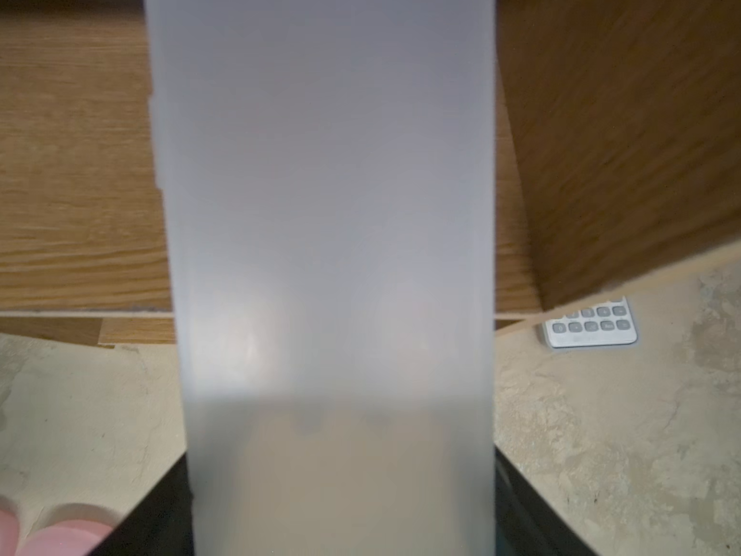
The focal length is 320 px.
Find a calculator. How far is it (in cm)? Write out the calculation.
Location: (602, 324)
Edge pixels: (547, 343), (632, 318)
Apparent size = sqrt((632 - 547)^2 + (343 - 318)^2) = 89 px
True size: about 8.2 cm
Depth = focal length * true size / apparent size = 320 * 8.2 / 89 = 29.5 cm
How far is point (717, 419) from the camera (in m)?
0.281
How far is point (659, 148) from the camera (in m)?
0.084
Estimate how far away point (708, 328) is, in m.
0.305
